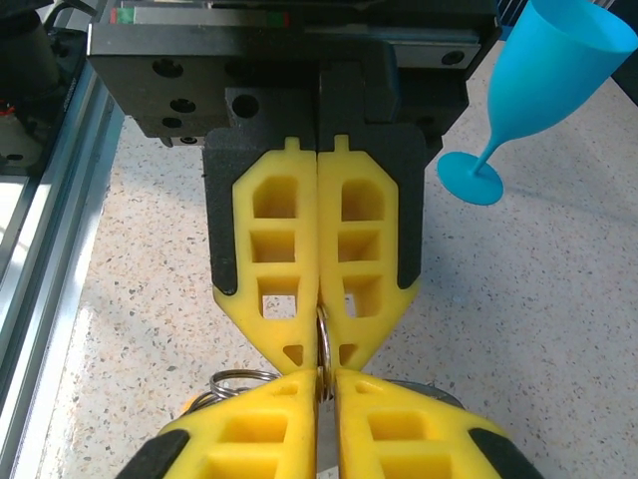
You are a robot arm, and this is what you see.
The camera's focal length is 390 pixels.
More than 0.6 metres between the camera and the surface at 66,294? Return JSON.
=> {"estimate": false}
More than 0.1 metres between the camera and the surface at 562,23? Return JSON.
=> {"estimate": true}
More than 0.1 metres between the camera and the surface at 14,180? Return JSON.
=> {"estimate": true}
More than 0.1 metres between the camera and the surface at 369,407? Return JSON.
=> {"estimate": false}
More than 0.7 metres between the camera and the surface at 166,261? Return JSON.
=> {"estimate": false}
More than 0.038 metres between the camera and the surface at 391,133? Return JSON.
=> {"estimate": true}
